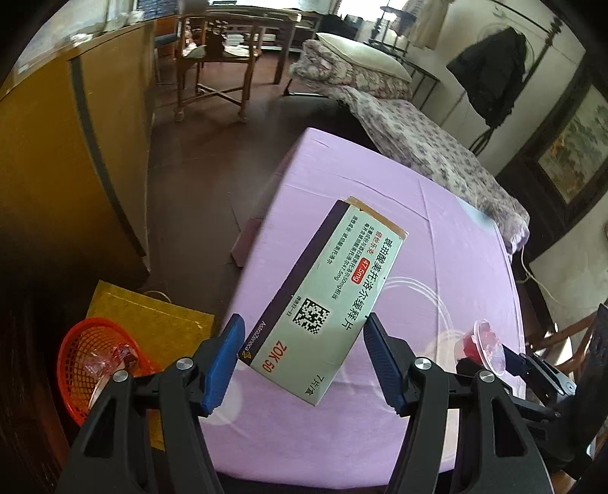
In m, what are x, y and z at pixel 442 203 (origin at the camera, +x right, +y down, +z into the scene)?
(0.253, -0.102, 0.370)

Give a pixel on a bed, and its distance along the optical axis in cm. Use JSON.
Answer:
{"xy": [418, 141], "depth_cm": 86.2}

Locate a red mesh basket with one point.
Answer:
[93,361]

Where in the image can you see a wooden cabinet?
(68, 171)

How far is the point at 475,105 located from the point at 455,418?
60.81 inches

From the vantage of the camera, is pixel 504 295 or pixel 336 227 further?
pixel 504 295

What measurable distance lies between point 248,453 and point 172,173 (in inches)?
42.01

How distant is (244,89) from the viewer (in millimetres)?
1005

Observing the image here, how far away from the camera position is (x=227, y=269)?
731mm

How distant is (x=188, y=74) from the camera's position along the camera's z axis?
1.234 metres

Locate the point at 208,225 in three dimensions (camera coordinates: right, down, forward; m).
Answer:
(-0.349, -0.120, 0.794)

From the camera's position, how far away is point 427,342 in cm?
21.9

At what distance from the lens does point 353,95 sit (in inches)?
39.44

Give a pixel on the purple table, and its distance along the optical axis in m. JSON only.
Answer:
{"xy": [437, 228], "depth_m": 0.323}

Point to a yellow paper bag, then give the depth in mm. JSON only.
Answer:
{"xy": [152, 323], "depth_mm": 439}

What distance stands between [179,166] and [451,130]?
1828 mm

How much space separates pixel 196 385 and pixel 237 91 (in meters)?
1.889

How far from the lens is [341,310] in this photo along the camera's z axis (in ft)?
0.351

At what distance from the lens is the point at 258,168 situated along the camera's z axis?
100.3 centimetres

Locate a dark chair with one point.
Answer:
[579,362]

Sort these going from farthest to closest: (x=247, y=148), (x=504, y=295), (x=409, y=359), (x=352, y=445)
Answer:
(x=247, y=148) > (x=504, y=295) > (x=352, y=445) > (x=409, y=359)

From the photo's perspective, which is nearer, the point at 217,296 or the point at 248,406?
the point at 248,406

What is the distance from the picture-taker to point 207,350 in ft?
0.273
